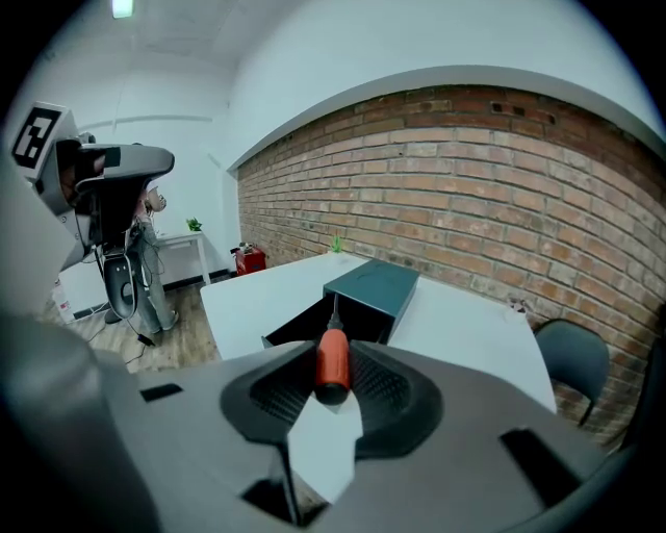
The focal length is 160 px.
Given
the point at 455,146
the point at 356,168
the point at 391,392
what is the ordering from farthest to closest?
the point at 356,168, the point at 455,146, the point at 391,392

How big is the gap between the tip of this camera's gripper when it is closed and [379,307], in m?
0.16

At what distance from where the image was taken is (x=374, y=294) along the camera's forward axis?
28.2 centimetres

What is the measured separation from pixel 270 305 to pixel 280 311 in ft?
0.11

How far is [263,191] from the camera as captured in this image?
1206mm

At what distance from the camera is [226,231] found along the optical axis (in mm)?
1778

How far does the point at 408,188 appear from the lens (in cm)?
49.2

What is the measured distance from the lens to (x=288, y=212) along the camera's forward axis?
100.8 centimetres

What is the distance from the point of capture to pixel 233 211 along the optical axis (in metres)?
1.76

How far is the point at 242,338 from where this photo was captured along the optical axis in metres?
0.24

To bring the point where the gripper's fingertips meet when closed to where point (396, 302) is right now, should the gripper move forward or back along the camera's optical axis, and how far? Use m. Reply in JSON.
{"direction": "forward", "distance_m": 0.151}

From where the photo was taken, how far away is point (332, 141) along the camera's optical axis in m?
0.65

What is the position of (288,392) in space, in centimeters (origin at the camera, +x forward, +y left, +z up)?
(7.2, 2.5, -7.3)

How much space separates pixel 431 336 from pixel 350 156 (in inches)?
28.39

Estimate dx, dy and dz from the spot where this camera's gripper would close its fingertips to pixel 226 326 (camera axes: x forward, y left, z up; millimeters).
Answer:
(150, 197, -68)

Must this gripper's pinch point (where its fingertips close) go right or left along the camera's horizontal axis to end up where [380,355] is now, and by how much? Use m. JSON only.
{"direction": "right", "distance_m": 0.035}

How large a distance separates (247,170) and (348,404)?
194.4 centimetres

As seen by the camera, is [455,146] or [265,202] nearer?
[455,146]

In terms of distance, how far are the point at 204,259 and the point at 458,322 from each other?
191.3 centimetres

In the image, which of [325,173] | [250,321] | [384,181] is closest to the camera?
[250,321]

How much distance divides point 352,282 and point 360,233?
0.40 meters

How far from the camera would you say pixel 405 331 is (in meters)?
0.28

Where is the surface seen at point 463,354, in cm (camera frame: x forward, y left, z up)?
(21.0, -23.7, -16.4)

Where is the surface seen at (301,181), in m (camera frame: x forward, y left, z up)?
(0.861, 0.186, 0.489)

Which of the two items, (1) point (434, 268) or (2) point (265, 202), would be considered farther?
(2) point (265, 202)

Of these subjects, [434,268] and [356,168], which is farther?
[356,168]

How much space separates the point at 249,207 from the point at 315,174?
1.08 m
